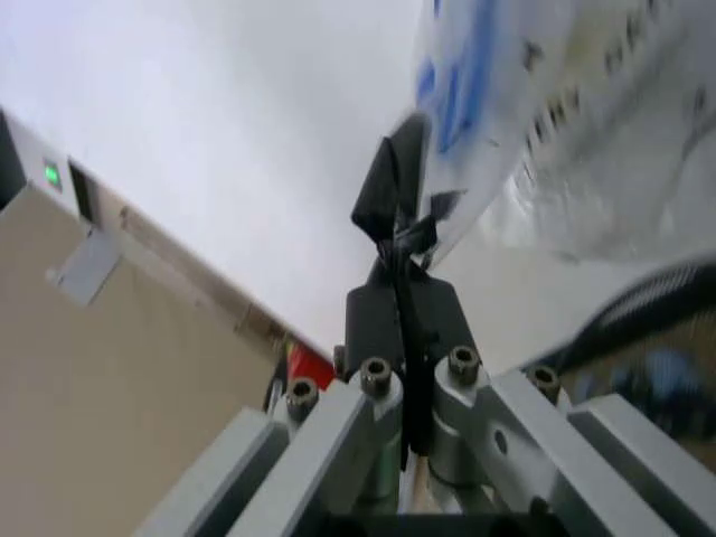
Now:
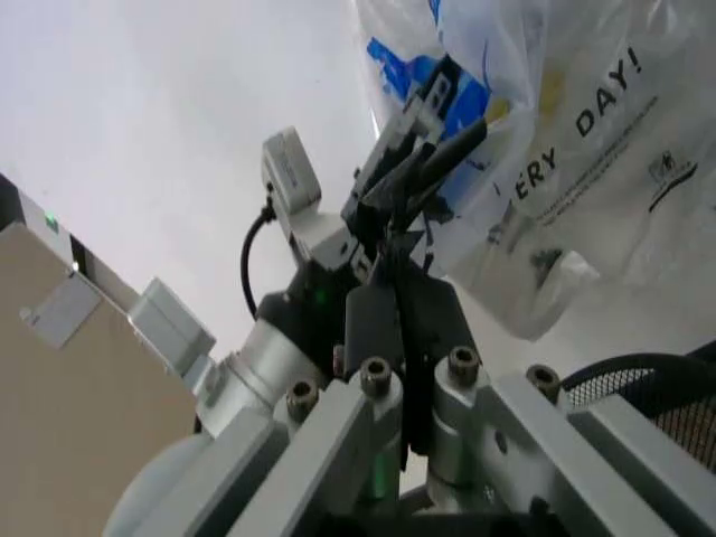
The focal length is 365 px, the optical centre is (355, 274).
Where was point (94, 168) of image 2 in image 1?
[140, 125]
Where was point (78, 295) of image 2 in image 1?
[98, 255]
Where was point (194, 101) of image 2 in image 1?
[248, 52]
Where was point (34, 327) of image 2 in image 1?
[60, 286]
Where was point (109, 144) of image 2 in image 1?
[156, 101]
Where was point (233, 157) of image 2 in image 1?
[286, 105]
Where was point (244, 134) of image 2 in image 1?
[299, 82]
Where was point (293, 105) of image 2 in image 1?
[351, 51]
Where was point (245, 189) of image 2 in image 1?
[297, 136]
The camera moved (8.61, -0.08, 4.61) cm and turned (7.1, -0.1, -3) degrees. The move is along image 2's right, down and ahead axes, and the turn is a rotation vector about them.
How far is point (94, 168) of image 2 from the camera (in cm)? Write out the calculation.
Match in image 1: (140, 125)
Lens distortion: small, but non-square pixels can throw off triangulation
Depth by eye ≈ 69.1 cm
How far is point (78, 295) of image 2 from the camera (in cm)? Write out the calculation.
Match in image 1: (98, 255)
Lens distortion: small
With the camera's turn undone = (98, 255) rotated by (-7.1, 0.1, 3) degrees = (99, 287)
Disparity in x = 99 − 78 = 21 px
Pixels from centre = 99 − 355 = -256 px
Depth = (focal length × move right − pixels from centre × move ahead) / disparity = (365 × 8.61 − (-256) × 4.61) / 21 = (3142.65 − (-1180.16)) / 21 = 4322.81 / 21 = 205.8 cm
